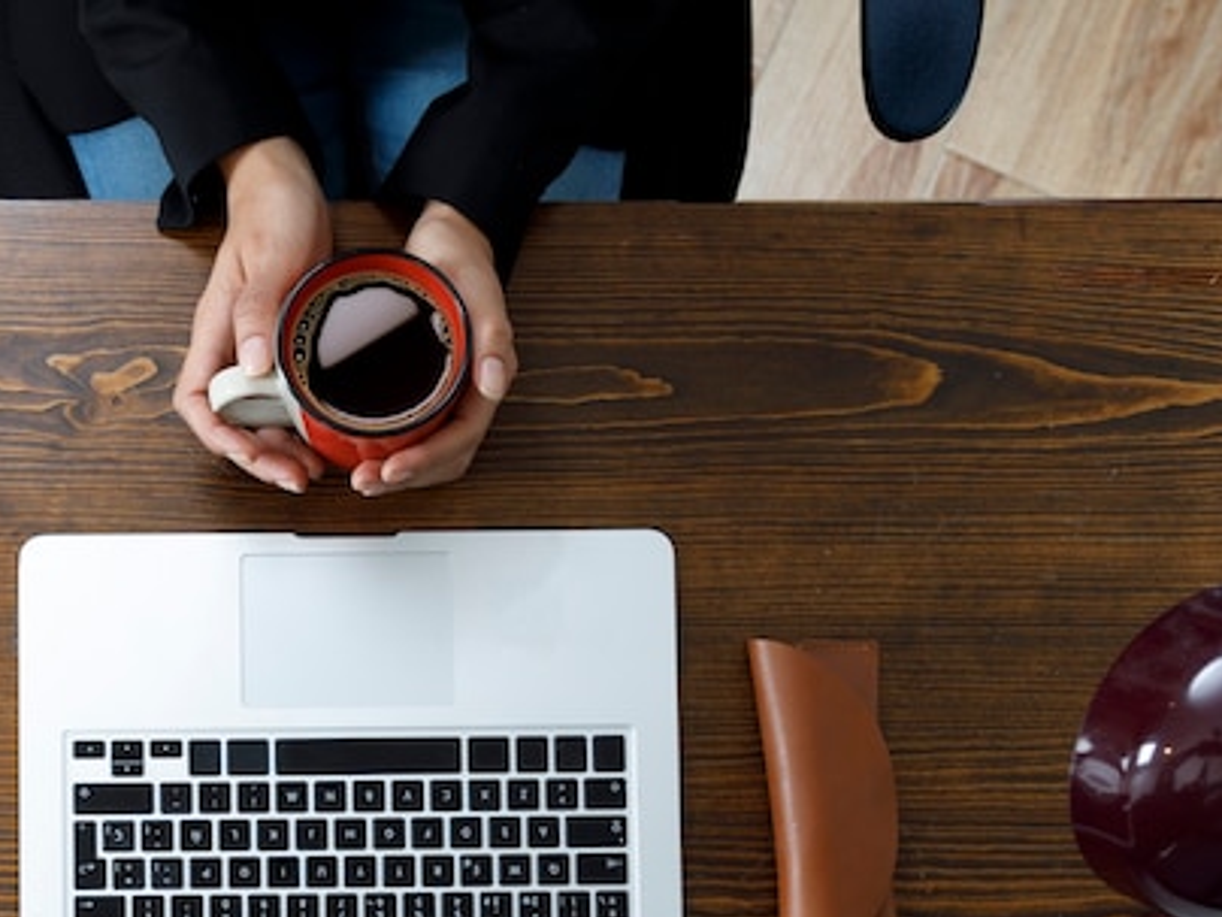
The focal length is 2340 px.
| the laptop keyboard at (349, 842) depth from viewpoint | 114.5 cm |
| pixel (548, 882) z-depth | 114.8 cm |
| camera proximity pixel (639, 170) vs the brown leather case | The brown leather case |
